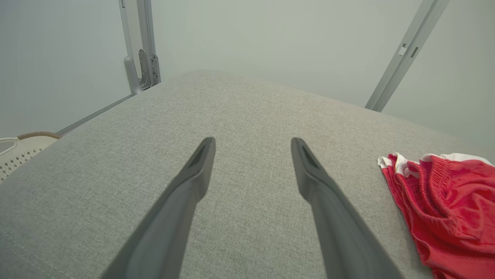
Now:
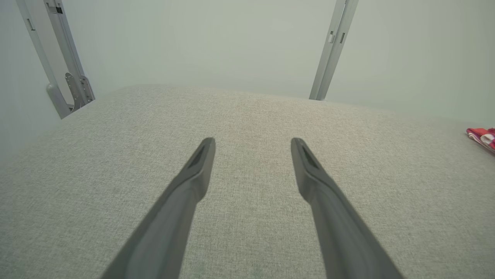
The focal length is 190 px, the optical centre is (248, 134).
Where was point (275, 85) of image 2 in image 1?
[331, 89]
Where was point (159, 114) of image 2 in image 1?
[234, 98]
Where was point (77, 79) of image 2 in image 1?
[148, 56]
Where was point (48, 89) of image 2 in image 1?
[125, 61]
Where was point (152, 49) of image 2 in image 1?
[219, 38]
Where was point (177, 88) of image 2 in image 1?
[246, 78]
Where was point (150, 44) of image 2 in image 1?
[219, 33]
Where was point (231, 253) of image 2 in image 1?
[306, 231]
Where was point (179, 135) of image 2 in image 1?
[253, 120]
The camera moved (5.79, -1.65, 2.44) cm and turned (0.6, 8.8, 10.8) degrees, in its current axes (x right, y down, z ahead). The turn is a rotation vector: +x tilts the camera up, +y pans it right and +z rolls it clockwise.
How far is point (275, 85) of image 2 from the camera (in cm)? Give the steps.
Same point in image 1: (331, 89)
Lens distortion: small
Without the rotation = (331, 89) rotated by (-0.6, -8.8, -10.8) degrees = (289, 82)
Shift in x = 289 − 275 = 14 px
Pixels from centre = 289 − 248 = 41 px
Depth = (focal length × move right − pixels from centre × move ahead) / shift = (190 × 5.79 − 41 × 2.44) / 14 = (1100.1 − 100.04) / 14 = 1000.06 / 14 = 71.4 cm
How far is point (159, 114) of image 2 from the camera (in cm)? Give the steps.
Same point in image 1: (234, 98)
Lens distortion: small
Without the rotation = (234, 98) rotated by (-0.6, -8.8, -10.8) degrees = (198, 105)
Shift in x = 198 − 159 = 39 px
Pixels from centre = 198 − 248 = -50 px
Depth = (focal length × move right − pixels from centre × move ahead) / shift = (190 × 5.79 − (-50) × 2.44) / 39 = (1100.1 − (-122)) / 39 = 1222.1 / 39 = 31.3 cm
